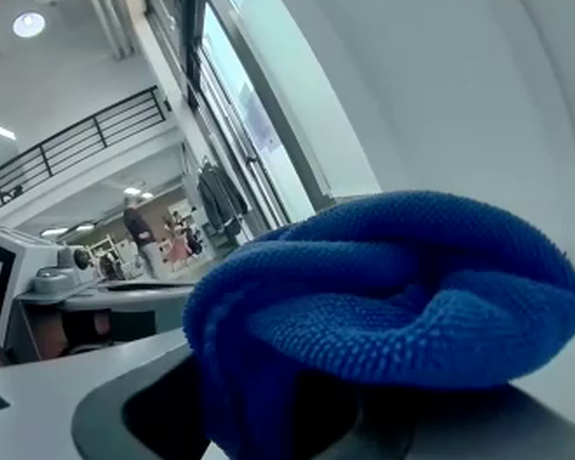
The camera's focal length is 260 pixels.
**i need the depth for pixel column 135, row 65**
3.95 meters

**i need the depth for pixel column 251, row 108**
1.80 meters

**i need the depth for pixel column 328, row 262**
0.07 meters

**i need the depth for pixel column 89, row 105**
3.71 meters

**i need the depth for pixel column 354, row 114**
0.52 meters

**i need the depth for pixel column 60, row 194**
3.64 meters

